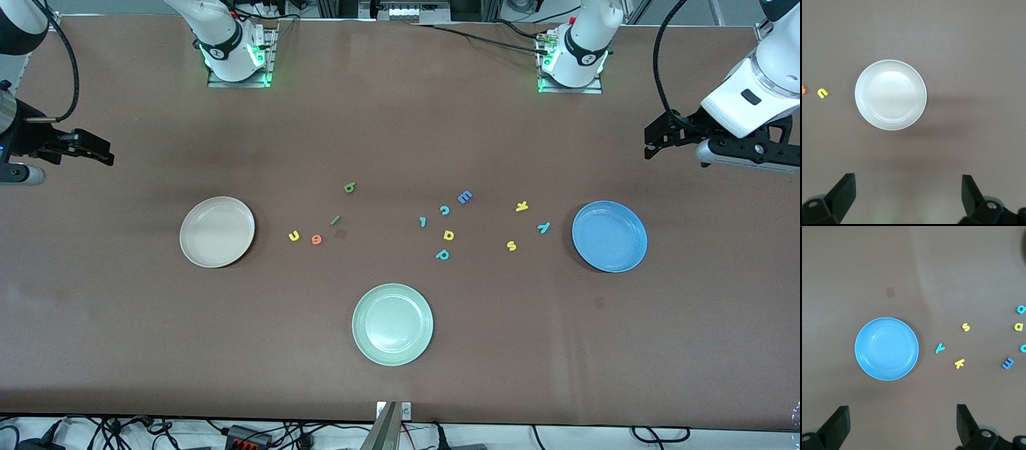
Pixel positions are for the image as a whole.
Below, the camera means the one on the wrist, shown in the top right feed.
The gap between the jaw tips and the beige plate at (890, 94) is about 38.4 cm.
